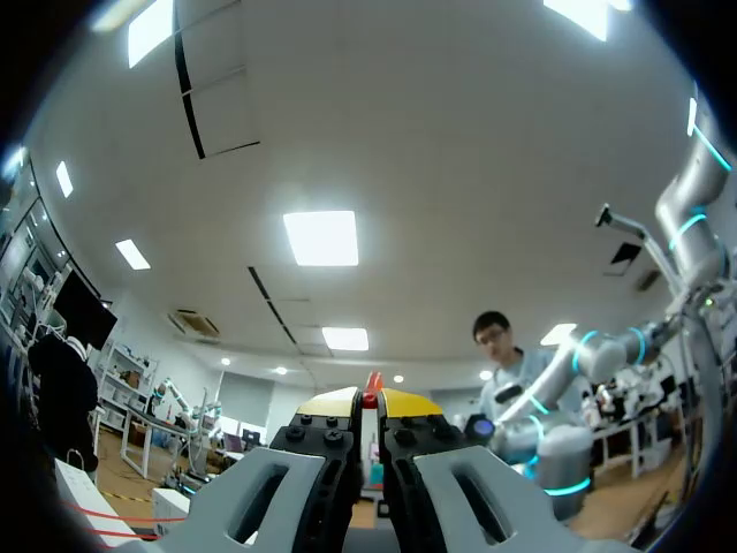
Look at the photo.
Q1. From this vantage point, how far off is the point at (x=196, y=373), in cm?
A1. 445 cm

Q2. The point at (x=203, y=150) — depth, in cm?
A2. 134 cm

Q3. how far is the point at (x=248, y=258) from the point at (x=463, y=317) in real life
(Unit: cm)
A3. 262 cm

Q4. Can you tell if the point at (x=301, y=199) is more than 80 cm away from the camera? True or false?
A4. true

